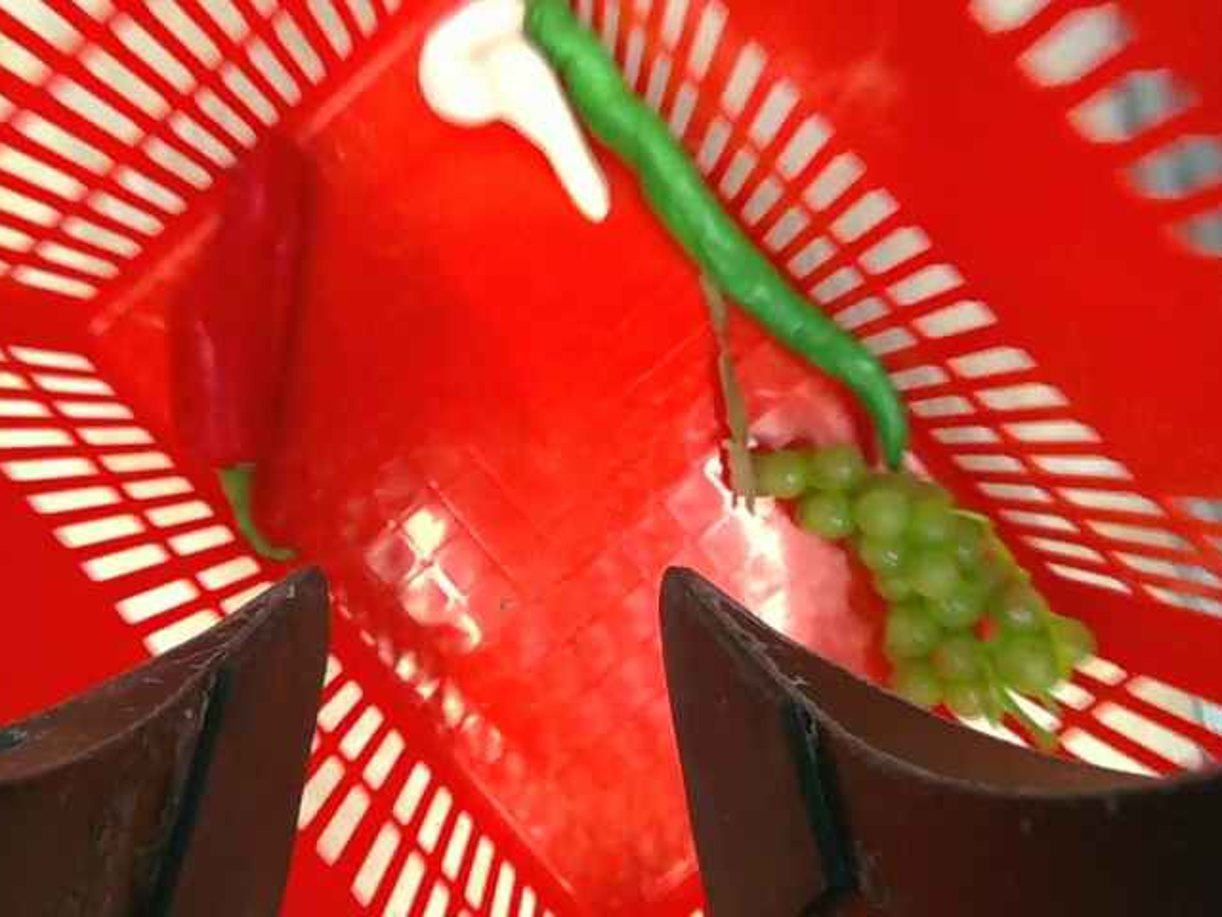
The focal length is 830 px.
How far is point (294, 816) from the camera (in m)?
0.12
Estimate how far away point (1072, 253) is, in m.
0.20
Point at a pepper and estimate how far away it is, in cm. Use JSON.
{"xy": [231, 325], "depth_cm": 34.3}
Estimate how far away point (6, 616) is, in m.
0.24
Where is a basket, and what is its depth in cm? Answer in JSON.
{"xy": [1012, 170], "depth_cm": 19.6}
